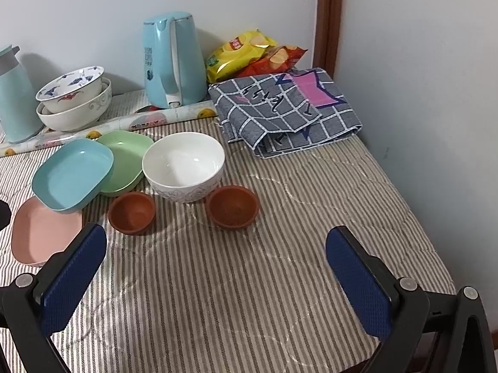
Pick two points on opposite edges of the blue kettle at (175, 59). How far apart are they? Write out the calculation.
True span ≈ 12.5 cm
Endpoints: (144, 63), (202, 56)
Span in pixels = √((202 − 144)² + (63 − 56)²) = 58 px
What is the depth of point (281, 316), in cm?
25.6
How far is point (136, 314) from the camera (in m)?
0.264
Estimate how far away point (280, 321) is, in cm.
25.2
